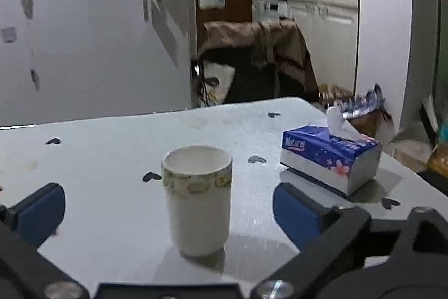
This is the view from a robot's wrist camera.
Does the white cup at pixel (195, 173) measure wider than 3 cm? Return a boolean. true
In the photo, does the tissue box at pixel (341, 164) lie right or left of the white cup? right
